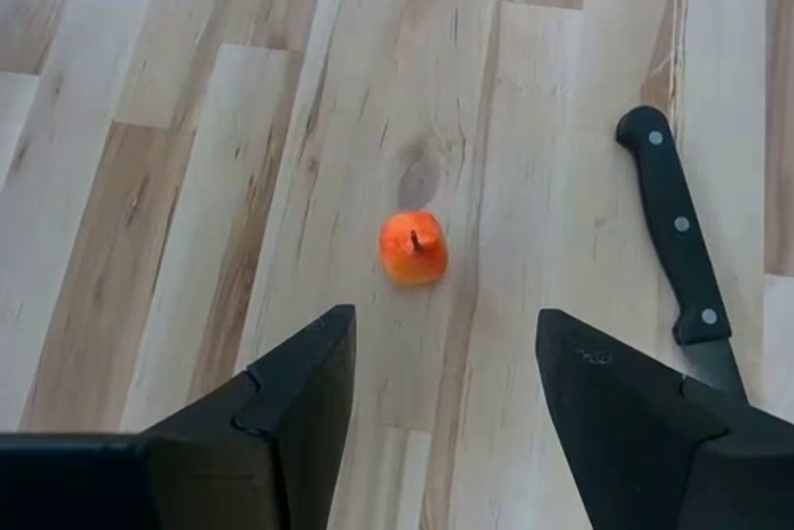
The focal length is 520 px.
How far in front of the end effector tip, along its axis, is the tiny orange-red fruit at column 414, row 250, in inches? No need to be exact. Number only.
4

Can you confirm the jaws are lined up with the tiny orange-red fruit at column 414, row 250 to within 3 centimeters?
yes

